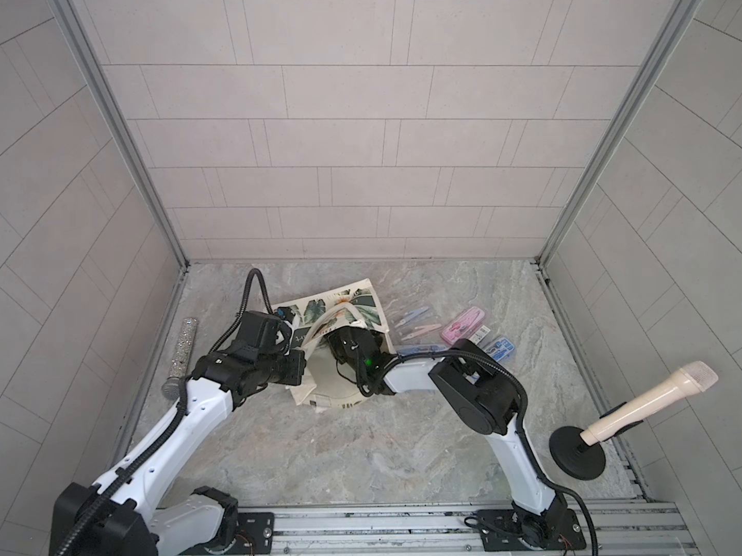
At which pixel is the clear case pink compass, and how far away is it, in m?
(418, 331), 1.034 m
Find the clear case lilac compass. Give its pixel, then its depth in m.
(407, 316), 1.065 m
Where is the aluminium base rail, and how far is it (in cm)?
(361, 547), 72.3 cm
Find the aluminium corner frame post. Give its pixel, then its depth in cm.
(684, 7), 72.1 cm
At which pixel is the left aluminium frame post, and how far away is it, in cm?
(66, 10), 72.2 cm
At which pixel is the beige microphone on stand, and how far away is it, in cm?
(699, 376), 60.9 cm
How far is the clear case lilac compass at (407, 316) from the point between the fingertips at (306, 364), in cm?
37.2
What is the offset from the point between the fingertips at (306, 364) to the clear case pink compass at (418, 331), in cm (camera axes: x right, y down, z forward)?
28.0, -4.8, 22.6
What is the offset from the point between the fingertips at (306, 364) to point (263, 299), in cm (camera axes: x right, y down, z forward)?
-7.1, -14.0, -9.6
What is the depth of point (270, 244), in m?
1.21
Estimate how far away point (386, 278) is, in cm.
116.9
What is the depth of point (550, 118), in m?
0.91
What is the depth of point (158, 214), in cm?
107.1
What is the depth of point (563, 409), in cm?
90.2
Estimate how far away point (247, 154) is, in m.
0.97
